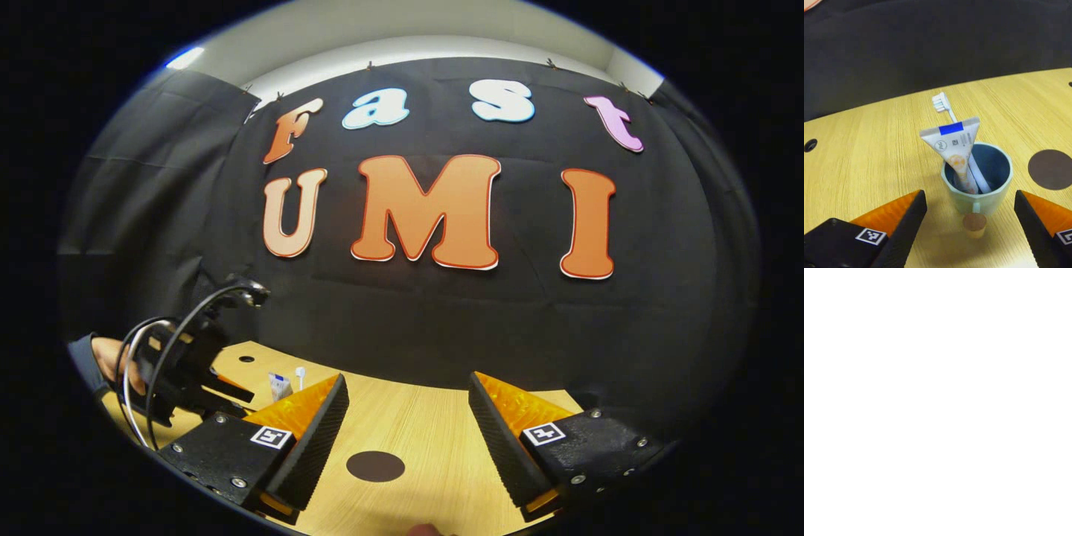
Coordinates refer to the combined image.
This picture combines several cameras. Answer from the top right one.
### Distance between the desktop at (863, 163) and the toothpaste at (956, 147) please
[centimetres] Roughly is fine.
They're about 28 centimetres apart.

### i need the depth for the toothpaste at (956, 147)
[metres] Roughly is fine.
The camera is 0.14 metres from the toothpaste at (956, 147).

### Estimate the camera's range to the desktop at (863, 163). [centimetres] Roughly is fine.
About 35 centimetres.

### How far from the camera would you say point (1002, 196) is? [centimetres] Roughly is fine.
I'd say 18 centimetres.

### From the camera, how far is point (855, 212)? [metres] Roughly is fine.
That's 0.26 metres.

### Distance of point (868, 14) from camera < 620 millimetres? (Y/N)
Y

